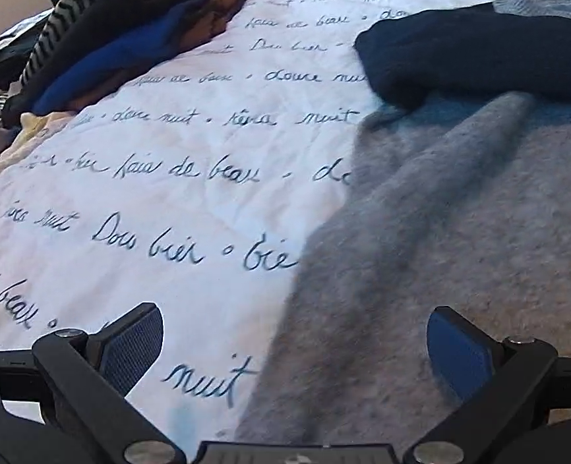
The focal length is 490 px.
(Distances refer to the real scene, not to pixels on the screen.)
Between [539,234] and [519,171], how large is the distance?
4.8 cm

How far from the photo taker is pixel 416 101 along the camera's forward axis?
27.9cm

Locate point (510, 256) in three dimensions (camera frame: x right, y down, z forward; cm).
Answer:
(9.0, 1.1, 18.2)

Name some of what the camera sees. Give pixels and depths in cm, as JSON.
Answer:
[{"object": "grey sweater", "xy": [566, 255], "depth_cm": 17.4}]

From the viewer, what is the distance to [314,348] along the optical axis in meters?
0.16

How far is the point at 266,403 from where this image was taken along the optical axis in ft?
0.50

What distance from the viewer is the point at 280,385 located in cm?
15.6

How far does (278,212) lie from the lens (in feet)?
0.82

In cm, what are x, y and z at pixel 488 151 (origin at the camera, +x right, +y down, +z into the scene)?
(10.0, -3.8, 22.5)

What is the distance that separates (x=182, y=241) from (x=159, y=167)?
9.0 cm

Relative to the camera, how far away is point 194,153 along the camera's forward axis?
1.066 feet

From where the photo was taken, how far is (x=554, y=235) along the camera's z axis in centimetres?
18.3

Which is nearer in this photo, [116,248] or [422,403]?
[422,403]

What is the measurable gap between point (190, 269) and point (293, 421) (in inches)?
4.23

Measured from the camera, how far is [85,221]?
291mm

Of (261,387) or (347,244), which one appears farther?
(347,244)

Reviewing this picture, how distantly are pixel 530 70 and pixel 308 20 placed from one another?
302 mm

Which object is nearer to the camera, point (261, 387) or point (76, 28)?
point (261, 387)
